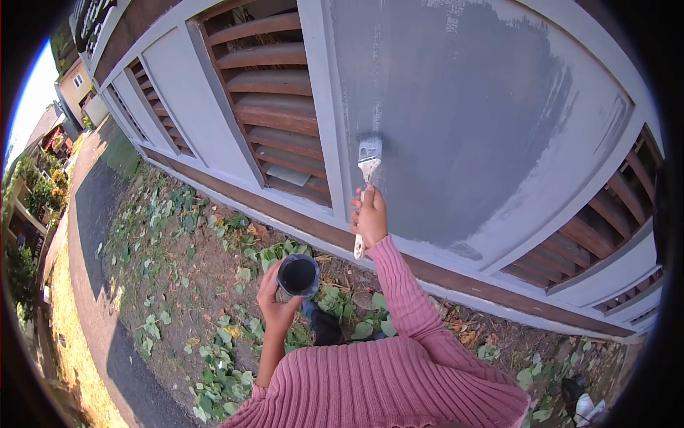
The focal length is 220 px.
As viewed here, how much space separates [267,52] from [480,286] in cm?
121.2

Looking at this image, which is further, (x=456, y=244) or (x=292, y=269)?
(x=456, y=244)

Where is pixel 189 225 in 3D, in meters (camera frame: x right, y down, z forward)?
(-1.262, 0.085, 1.573)

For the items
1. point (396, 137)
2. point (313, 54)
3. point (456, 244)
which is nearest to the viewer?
point (313, 54)

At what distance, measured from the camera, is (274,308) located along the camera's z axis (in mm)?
326

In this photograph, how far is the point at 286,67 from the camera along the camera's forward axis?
54.8cm

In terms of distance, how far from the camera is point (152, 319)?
1188 mm

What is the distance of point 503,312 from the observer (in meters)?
0.972

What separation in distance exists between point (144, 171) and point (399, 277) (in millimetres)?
3365

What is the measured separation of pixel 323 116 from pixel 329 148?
0.319 feet

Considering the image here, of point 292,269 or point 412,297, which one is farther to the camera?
point 292,269

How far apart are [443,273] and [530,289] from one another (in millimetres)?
468

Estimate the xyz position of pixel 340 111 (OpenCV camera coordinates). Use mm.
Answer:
(8, -222, 432)

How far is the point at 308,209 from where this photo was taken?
93.2cm

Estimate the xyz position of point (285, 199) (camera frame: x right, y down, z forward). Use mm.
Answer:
(-223, -70, 951)

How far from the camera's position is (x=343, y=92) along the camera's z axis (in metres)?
0.386

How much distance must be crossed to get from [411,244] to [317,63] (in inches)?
25.72

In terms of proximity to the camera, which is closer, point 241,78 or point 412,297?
point 412,297

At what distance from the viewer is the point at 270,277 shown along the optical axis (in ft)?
1.104

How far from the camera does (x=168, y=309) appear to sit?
1242mm

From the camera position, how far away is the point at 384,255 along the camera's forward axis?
33.7 cm

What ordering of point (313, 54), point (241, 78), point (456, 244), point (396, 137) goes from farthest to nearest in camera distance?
point (456, 244) > point (241, 78) > point (396, 137) > point (313, 54)

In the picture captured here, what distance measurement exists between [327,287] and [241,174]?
2.684 feet
